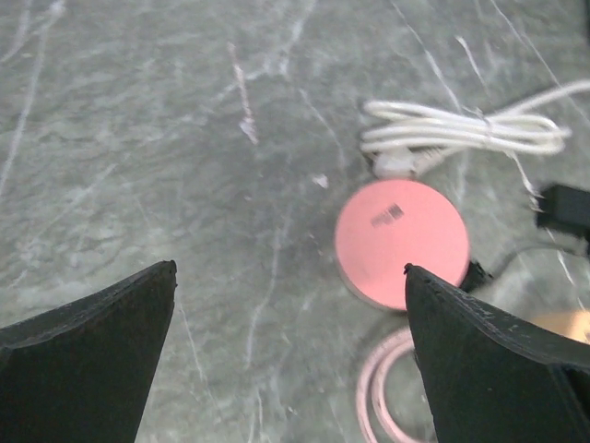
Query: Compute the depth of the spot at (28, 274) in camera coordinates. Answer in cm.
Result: Roughly 31cm
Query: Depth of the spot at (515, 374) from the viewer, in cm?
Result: Roughly 7cm
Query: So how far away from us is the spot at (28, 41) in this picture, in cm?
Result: Roughly 36cm
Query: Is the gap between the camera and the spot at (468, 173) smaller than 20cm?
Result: No
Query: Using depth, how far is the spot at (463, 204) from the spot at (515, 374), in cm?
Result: Roughly 30cm
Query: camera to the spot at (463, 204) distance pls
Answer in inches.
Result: Roughly 13in
